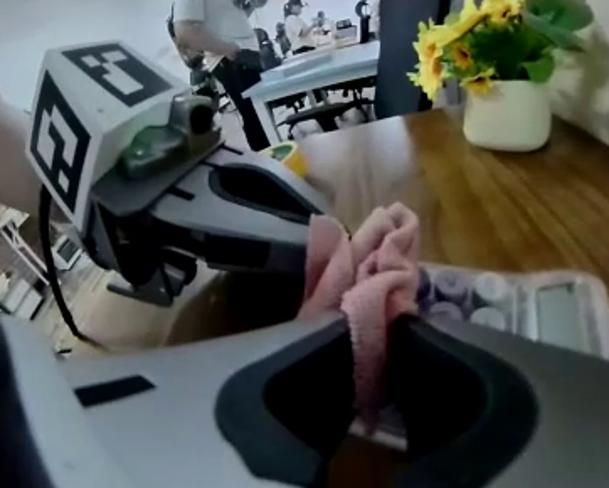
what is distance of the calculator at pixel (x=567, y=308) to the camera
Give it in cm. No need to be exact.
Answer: about 8 centimeters
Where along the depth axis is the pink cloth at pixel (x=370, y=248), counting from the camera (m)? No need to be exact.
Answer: about 0.12 meters
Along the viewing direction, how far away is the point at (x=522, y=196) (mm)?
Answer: about 158 millimeters
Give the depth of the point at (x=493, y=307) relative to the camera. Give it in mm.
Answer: about 101 millimeters
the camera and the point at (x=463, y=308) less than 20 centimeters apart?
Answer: yes
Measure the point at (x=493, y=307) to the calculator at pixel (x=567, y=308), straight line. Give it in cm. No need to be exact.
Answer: about 4 centimeters
